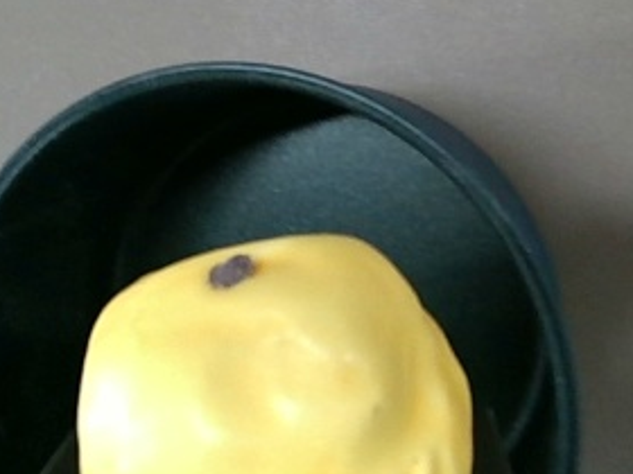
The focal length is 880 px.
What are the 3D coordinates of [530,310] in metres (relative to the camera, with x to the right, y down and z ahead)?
(0.067, 0.023, 0.278)

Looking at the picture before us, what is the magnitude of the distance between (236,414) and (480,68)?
0.187 m

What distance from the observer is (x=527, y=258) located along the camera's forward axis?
0.686ft

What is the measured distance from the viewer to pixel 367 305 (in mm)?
127

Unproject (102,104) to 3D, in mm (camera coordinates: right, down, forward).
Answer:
(-57, -35, 233)

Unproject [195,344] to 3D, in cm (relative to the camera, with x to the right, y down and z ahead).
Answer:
(-1.7, 1.4, 12.4)

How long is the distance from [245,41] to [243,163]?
4.3 cm

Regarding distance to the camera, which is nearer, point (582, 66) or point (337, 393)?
point (337, 393)

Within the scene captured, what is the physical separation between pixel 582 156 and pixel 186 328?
0.184 m

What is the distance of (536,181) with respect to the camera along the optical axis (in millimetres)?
279

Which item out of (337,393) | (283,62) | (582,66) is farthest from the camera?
(283,62)

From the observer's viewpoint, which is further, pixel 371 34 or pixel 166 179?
pixel 166 179

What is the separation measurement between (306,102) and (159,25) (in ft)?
0.211

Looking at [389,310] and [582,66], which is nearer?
[389,310]

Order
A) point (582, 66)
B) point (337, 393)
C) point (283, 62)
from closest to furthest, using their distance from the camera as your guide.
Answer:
1. point (337, 393)
2. point (582, 66)
3. point (283, 62)

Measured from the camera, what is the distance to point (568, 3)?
0.266 meters

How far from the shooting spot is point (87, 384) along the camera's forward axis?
130 millimetres

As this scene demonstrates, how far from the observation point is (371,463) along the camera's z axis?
0.400 feet

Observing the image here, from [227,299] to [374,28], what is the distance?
0.181 meters

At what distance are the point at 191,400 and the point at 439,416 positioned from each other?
1.41 inches

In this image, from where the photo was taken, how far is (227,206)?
307mm

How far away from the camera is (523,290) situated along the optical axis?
27.8 cm

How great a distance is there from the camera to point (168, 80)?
8.76 inches
